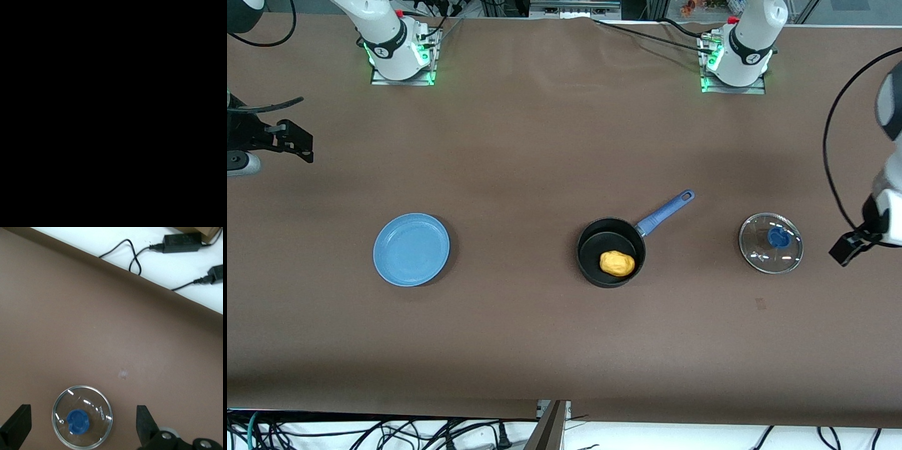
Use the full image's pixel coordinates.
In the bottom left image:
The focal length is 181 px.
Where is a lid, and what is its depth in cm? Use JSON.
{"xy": [82, 422], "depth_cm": 46.0}
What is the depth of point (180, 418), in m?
0.47
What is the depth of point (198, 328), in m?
0.51
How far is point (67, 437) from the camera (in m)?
0.50
